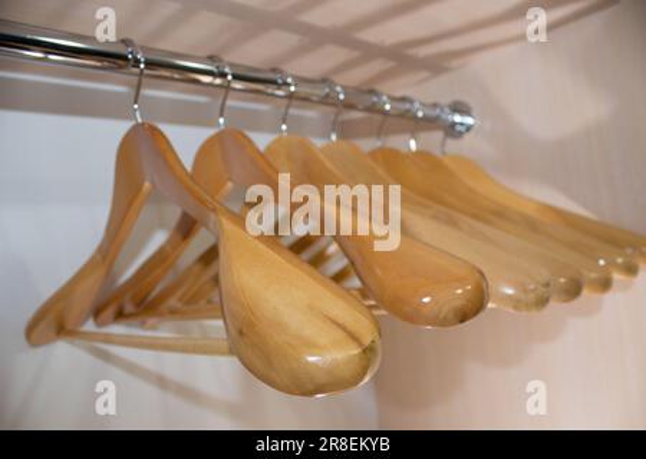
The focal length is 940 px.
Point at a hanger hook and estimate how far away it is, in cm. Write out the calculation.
Pixel: (142, 65)
Edges: (131, 39), (139, 122)
Size in pixels = √((139 − 131)² + (122 − 39)²) = 83 px
True size ≈ 7.5 cm
Distance from the camera = focal length × true size ÷ size in pixels = 940 × 7.5 ÷ 83 = 84.9 cm
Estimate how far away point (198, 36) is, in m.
1.03
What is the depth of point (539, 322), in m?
1.18
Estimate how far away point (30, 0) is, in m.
0.90
